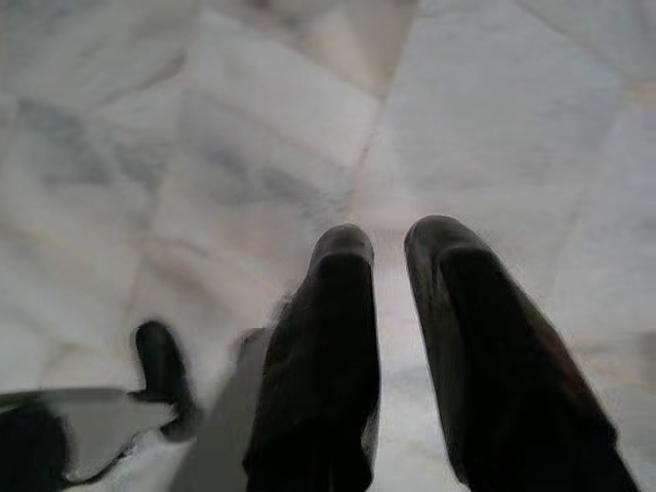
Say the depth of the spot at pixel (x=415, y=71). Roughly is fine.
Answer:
It's 63 centimetres away.
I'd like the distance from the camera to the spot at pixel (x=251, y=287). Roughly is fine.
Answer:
The depth is 65 centimetres.
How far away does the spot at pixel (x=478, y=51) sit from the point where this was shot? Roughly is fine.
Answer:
It's about 62 centimetres away.
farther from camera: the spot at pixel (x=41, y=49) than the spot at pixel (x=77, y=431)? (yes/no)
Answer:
Yes.
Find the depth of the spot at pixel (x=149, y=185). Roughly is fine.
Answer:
Estimated at 65 centimetres.
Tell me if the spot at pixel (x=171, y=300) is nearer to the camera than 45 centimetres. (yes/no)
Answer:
No.
